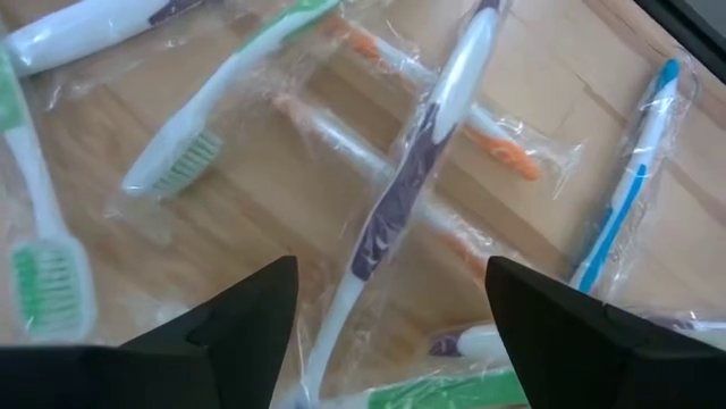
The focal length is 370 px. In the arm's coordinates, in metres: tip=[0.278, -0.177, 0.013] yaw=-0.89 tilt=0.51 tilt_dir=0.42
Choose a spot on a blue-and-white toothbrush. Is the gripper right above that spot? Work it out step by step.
Blue-and-white toothbrush: pixel (661, 94)
Spot straight below the gripper: (383, 270)
Offset right in the image ≈ 0.133 m
Offset up in the image ≈ 0.079 m
Image right, in the arm's axes = (cos(yaw), sin(yaw)) = (cos(-0.89), sin(-0.89)) = (0.629, -0.777)
Image up, in the arm's axes = (-sin(yaw), cos(yaw)) = (0.777, 0.629)
Move = offset right · image right + offset up · image up = 0.133 · (0.629, -0.777) + 0.079 · (0.777, 0.629) = (0.145, -0.054) m
New position = tip + move = (0.278, -0.177) + (0.145, -0.054) = (0.423, -0.231) m
Distance to move = √(0.145² + (-0.054)²) = 0.155 m
Lined up (within 0.02 m)? 0.155 ≥ 0.02, so no
